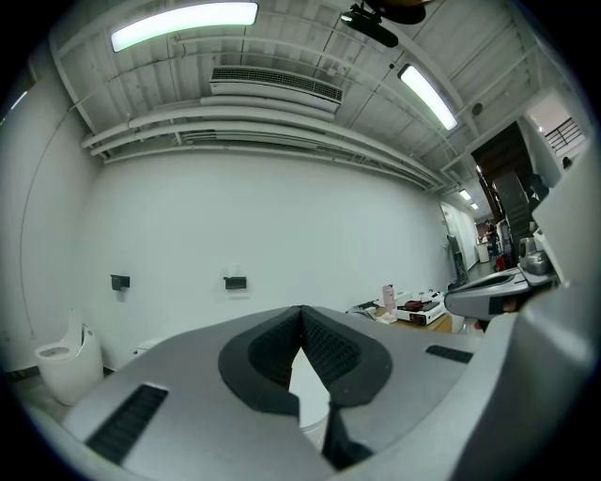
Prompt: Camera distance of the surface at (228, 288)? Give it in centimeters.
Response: Roughly 100.9cm

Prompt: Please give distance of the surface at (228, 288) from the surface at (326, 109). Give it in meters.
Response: Roughly 2.052m

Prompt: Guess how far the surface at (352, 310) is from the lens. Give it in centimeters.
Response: Roughly 109.4cm

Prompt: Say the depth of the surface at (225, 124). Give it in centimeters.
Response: Roughly 113.0cm

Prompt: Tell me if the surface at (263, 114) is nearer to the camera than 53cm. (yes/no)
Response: No

